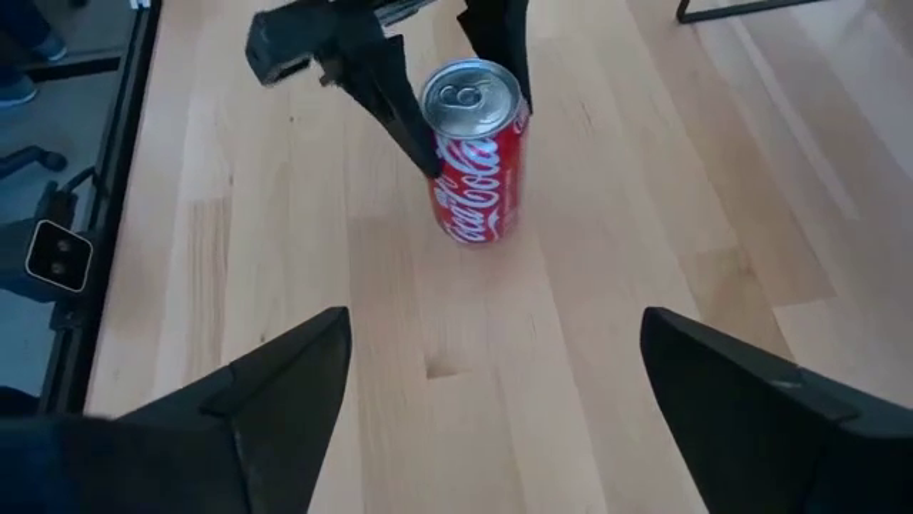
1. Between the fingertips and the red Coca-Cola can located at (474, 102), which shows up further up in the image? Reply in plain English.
In the image, the red Coca-Cola can located at (474, 102) appears further up.
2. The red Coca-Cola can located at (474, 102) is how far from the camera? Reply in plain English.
The camera depth at the red Coca-Cola can is 24.7cm.
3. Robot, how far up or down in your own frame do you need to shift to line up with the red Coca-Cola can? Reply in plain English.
Looking through the wrist camera, the vertical separation between the gripper's forward line and the red Coca-Cola can is 4.6cm up.
